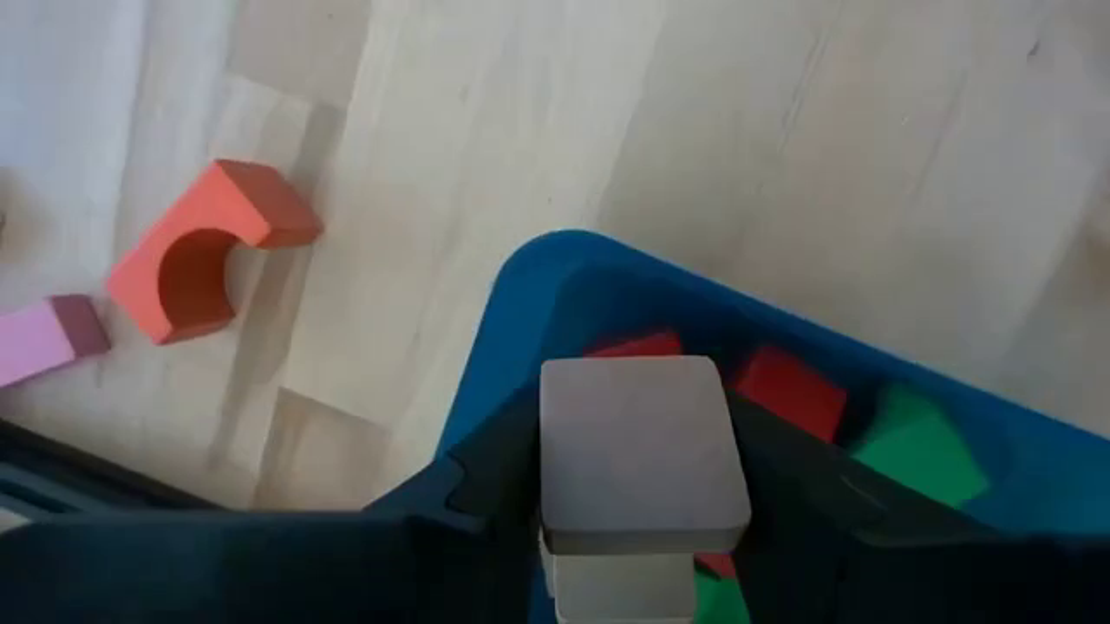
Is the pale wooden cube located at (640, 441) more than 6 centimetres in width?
no
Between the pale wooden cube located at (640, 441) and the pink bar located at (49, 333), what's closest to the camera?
the pale wooden cube
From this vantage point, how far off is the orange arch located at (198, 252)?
19 centimetres
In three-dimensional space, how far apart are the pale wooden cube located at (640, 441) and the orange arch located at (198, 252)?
18 centimetres
